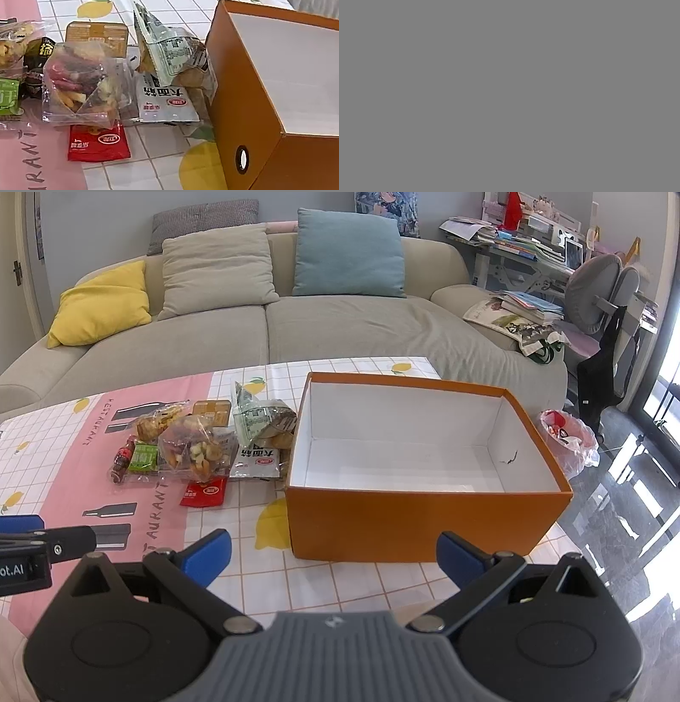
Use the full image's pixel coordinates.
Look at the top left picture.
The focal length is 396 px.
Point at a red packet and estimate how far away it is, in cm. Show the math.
Pixel: (98, 142)
Edges: (68, 145), (127, 139)
Size in pixels = sqrt((127 - 68)^2 + (145 - 139)^2) = 59 px
Physical size ≈ 5.9 cm
Depth = focal length * physical size / size in pixels = 396 * 5.9 / 59 = 39.6 cm
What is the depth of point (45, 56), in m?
0.451
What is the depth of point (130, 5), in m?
0.608
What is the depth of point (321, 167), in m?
0.314
